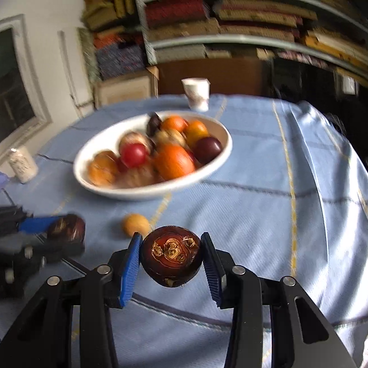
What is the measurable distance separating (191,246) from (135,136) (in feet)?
0.543

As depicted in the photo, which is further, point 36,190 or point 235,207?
point 36,190

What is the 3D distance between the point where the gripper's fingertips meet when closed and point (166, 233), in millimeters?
20

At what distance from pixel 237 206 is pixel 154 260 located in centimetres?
13.1

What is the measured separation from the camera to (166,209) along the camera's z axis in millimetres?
205

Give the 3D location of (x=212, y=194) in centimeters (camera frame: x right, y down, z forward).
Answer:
(3.5, 1.2, 21.6)

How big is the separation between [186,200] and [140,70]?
1.520m

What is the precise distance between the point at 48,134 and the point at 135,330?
60.83 inches

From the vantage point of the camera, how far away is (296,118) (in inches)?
14.70

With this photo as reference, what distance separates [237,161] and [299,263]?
178 millimetres

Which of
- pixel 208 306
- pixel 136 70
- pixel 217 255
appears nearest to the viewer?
pixel 217 255

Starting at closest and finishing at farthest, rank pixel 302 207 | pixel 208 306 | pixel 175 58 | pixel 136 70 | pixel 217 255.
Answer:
pixel 217 255
pixel 208 306
pixel 302 207
pixel 175 58
pixel 136 70

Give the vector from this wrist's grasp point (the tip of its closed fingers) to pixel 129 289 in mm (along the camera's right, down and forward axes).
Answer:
(-19, 9, -54)

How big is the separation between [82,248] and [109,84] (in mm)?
1626

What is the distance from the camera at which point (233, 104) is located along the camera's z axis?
0.479 m

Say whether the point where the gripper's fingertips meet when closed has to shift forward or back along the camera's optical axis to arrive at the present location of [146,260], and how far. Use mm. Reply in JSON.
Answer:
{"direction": "back", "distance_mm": 28}

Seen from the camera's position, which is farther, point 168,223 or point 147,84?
point 147,84

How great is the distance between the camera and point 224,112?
1.436ft

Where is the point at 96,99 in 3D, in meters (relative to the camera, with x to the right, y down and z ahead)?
(-0.818, -0.824, 1.381)

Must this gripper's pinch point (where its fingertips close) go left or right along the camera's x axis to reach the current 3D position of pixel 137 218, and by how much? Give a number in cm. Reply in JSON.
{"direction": "left", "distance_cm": 4.0}

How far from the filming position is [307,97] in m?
0.882

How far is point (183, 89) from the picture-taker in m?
1.207

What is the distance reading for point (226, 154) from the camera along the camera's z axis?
0.219 meters

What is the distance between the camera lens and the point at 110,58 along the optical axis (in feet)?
4.053

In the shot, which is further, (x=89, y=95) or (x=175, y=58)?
(x=89, y=95)

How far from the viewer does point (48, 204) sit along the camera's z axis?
0.234 metres

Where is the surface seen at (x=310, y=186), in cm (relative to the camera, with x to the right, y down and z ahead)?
(17.3, 0.1, 19.3)
